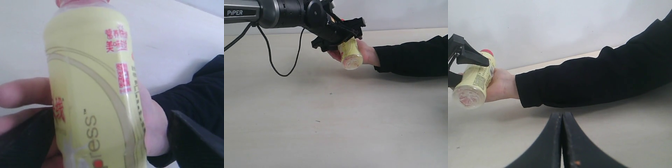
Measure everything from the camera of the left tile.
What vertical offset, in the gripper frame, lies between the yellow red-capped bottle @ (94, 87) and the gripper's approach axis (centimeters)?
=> Up: 3.6 centimetres.
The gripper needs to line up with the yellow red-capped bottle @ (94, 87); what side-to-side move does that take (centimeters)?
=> Left: 1.0 centimetres.
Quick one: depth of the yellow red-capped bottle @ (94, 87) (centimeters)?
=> 8.7 centimetres.
